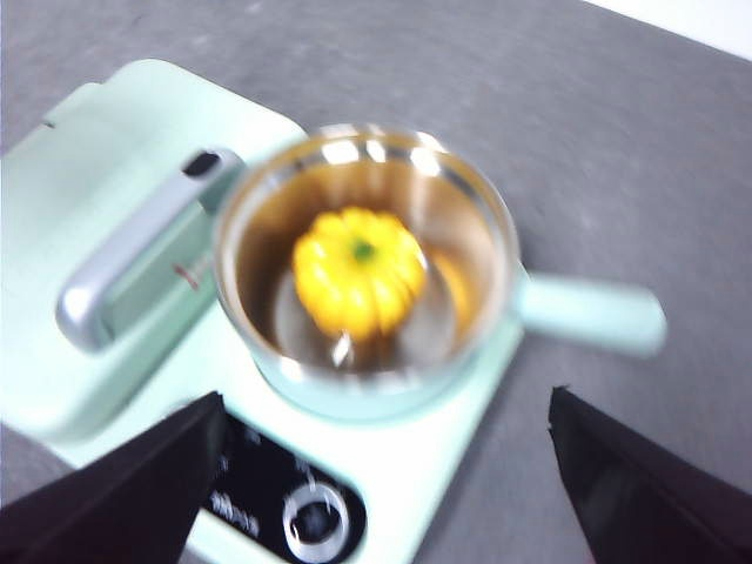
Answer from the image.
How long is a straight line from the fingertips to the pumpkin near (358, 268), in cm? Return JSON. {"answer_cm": 18.1}
